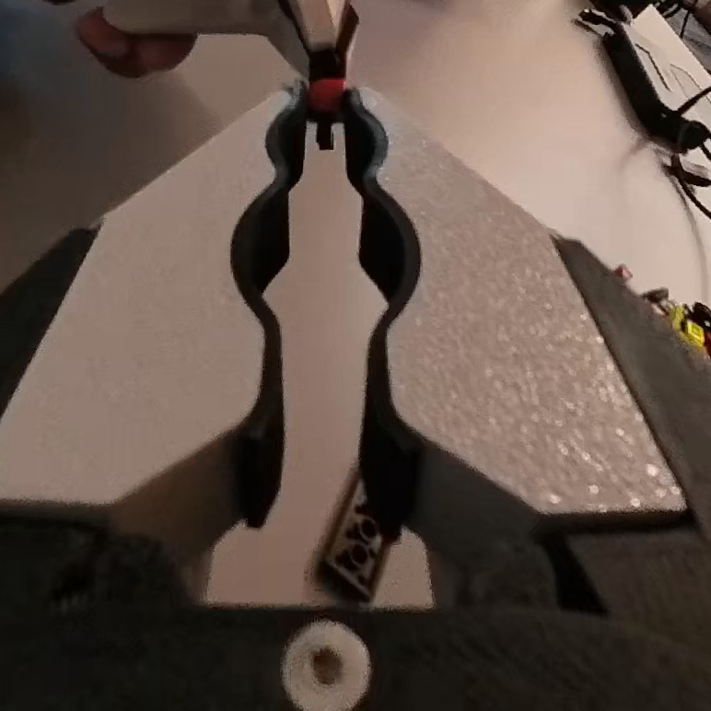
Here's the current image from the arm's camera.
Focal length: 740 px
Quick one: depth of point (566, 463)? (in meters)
0.073 m.
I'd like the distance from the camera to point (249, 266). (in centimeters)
9.2 cm.
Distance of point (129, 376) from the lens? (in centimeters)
7.8 cm.
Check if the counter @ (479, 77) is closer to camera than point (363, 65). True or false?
False.
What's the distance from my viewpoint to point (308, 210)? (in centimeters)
28.2 cm.
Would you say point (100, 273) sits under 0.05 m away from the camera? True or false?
False.
